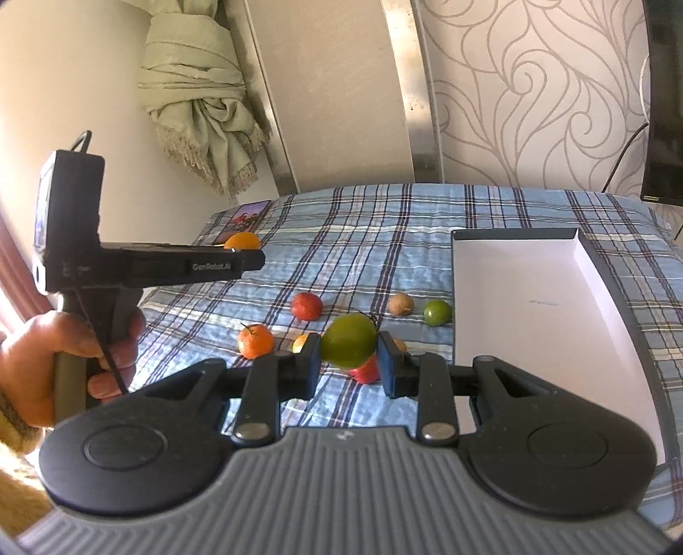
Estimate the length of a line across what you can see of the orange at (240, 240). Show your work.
Physical size ~ 3.0 cm
Opposite edges: (226, 240), (259, 240)
Apparent size = 259 - 226 = 33 px
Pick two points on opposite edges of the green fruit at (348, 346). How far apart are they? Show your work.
Physical size ~ 2.5 cm
Opposite edges: (348, 314), (348, 369)
Apparent size = 369 - 314 = 55 px
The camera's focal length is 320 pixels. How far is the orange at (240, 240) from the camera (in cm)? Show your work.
Depth = focal length * physical size / apparent size = 320 * 3.0 / 33 = 29.1 cm
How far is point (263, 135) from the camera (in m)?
0.67
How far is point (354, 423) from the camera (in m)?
0.23
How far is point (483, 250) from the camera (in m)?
0.36
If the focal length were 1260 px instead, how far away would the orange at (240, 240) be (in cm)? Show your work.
Depth = focal length * physical size / apparent size = 1260 * 3.0 / 33 = 114.5 cm
